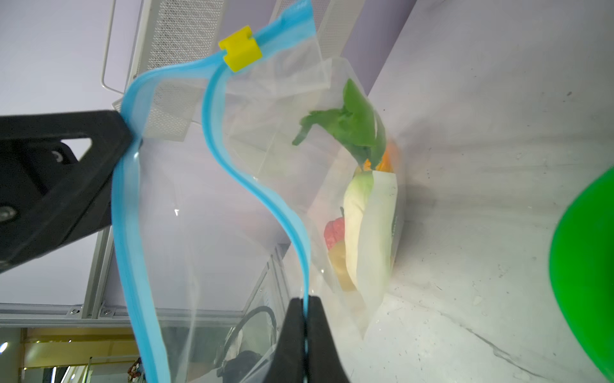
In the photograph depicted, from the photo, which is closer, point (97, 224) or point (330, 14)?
point (97, 224)

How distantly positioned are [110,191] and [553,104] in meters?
0.364

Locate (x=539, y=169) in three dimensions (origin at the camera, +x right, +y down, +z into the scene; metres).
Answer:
(0.223, -0.014, 0.203)

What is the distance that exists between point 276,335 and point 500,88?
45.6 centimetres

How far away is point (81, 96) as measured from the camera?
13.93 inches

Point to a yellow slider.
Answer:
(240, 48)

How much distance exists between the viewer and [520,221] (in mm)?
204

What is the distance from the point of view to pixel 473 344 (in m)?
0.209

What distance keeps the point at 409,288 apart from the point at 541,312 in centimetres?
11.9

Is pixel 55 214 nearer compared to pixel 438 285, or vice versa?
pixel 55 214

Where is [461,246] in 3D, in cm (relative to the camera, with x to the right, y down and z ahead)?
(17.7, 6.4, 24.0)

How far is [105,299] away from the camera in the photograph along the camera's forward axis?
1.776 feet

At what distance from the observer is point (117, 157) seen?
104mm

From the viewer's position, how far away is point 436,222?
0.885 feet

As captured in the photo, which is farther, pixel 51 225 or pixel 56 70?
pixel 56 70

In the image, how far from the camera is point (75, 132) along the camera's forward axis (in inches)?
3.90

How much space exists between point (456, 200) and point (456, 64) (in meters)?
0.186

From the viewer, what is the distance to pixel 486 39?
0.908 ft
